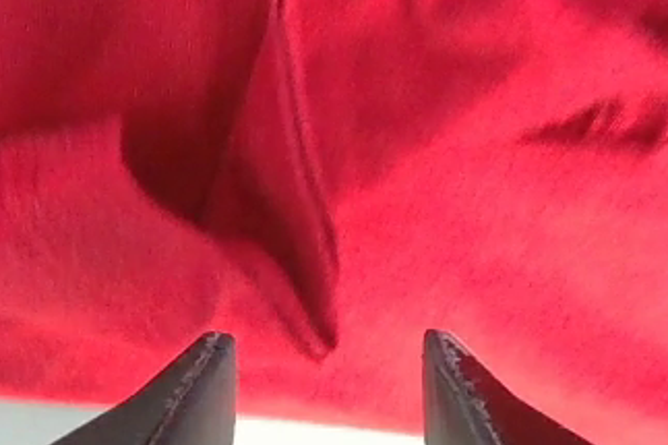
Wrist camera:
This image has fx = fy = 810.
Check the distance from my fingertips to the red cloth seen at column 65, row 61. 2.9 in
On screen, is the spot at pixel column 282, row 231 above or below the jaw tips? above
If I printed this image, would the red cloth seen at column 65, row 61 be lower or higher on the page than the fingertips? higher
